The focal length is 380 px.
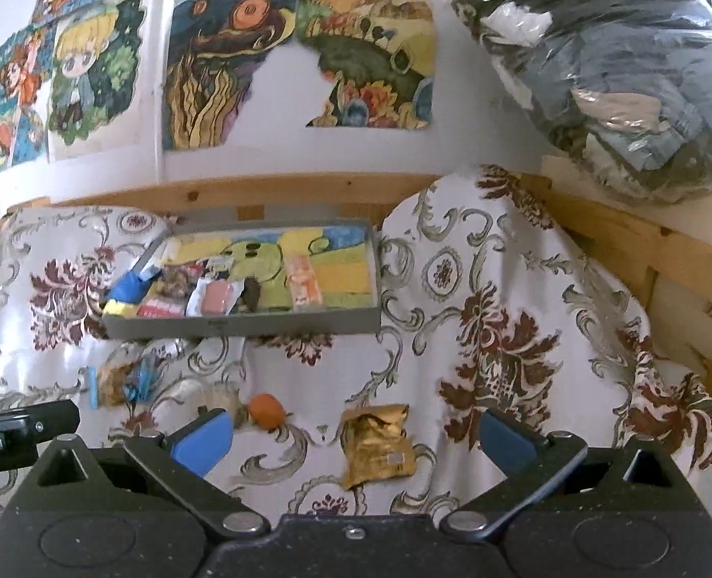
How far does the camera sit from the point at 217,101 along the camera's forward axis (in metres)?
0.65

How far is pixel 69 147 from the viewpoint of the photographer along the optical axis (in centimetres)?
62.7

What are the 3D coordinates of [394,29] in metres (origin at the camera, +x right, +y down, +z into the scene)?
(0.073, -0.509, 0.618)

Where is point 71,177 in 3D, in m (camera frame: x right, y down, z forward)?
(-0.629, -0.263, 0.652)

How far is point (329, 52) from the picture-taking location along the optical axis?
63.1 cm

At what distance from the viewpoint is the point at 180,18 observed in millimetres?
569

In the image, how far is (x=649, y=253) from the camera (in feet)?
1.25

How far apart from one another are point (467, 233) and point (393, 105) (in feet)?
1.20

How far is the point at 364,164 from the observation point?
0.71 meters

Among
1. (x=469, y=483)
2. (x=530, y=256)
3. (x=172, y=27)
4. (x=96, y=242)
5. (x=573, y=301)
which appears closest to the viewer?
(x=469, y=483)

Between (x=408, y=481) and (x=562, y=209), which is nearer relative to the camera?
(x=408, y=481)

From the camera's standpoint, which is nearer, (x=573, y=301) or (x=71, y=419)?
(x=71, y=419)

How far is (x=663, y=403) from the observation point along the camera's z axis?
0.629ft

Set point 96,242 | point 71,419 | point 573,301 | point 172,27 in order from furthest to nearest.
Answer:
point 172,27 → point 96,242 → point 573,301 → point 71,419

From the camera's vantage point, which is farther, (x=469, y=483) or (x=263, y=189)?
(x=263, y=189)

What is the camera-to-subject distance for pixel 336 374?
1.317 ft

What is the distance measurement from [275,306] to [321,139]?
15.00 inches

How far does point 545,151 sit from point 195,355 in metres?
0.76

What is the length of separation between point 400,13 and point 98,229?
0.67 metres

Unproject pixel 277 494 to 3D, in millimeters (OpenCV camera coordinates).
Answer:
(-62, 160, 264)

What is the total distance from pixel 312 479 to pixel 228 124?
647mm

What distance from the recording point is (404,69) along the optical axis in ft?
2.14

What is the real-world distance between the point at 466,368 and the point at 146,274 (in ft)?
1.52
